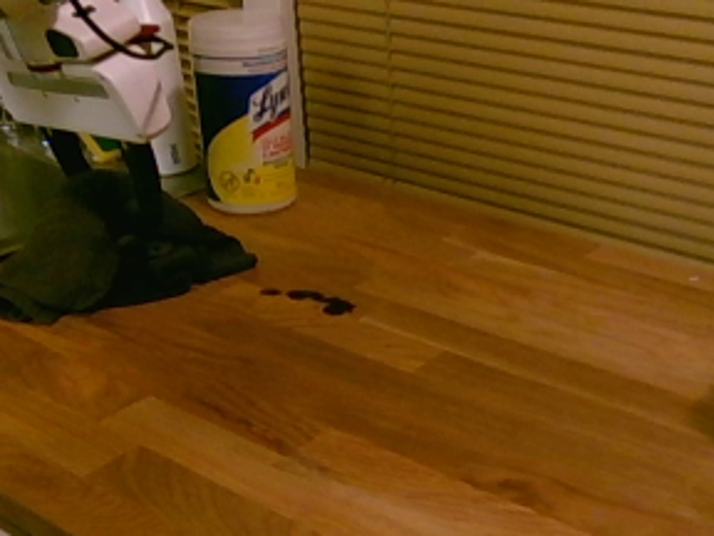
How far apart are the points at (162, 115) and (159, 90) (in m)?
0.020
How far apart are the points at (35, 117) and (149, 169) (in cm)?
12.3
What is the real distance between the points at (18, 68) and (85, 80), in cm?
9.1
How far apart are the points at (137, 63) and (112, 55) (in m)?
0.020
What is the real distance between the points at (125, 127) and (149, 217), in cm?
10.3
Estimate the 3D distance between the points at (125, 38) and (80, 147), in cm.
17.1
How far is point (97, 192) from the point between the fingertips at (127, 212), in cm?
4.2
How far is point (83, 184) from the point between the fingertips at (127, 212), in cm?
5.0
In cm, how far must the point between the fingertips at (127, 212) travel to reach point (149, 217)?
5.1
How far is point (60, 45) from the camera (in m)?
0.801
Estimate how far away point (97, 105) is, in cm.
84.8
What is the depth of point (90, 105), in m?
0.855
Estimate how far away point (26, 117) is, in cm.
92.8
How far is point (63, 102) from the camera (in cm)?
87.7
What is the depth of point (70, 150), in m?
0.940
